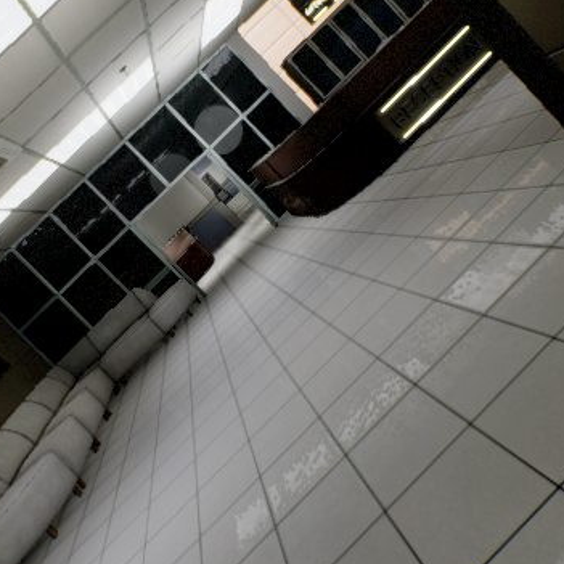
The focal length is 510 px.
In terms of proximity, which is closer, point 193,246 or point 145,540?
point 145,540

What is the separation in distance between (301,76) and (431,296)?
282 inches

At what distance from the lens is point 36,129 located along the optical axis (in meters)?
5.30

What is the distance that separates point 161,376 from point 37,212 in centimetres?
387

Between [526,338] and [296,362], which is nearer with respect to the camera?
[526,338]

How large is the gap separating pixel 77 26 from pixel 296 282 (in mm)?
3485

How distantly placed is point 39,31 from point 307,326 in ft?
10.8

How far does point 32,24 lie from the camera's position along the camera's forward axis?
139 inches

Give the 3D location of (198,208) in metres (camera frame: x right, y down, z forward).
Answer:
(-2.67, -2.34, 15.65)

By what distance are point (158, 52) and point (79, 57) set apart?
215 cm

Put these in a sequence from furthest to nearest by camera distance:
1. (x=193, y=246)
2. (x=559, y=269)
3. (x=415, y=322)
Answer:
(x=193, y=246) > (x=415, y=322) > (x=559, y=269)

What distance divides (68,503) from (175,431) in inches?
77.8

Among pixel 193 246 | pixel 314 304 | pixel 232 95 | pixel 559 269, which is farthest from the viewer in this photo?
pixel 193 246

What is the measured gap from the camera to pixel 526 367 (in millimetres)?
2345

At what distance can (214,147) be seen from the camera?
9736 millimetres

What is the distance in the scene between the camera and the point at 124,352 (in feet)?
29.5

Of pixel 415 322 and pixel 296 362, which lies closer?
pixel 415 322

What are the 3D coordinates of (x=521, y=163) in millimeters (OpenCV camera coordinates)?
(1709, -892, 3938)

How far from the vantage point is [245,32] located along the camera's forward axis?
9550 millimetres

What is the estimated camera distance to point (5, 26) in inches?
128

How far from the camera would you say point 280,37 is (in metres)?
9.70

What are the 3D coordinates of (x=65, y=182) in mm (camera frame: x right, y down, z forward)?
(-3795, -1738, 8388)

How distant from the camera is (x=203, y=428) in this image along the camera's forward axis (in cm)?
458
